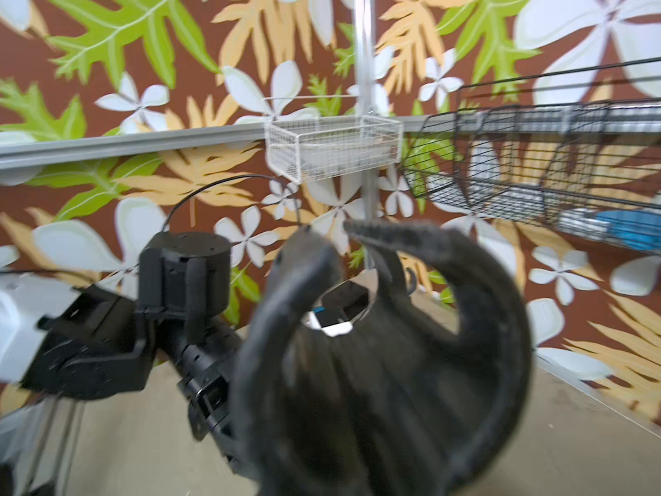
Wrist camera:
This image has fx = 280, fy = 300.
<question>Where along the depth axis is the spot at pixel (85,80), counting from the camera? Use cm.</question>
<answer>Around 45.9cm.</answer>
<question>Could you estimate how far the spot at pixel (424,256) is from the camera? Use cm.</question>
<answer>6.1cm from the camera.</answer>
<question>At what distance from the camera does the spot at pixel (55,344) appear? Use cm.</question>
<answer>Its depth is about 21.5cm.</answer>
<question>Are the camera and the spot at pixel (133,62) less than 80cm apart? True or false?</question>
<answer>True</answer>
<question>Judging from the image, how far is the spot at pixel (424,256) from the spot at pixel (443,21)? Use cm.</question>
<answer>About 62.4cm.</answer>
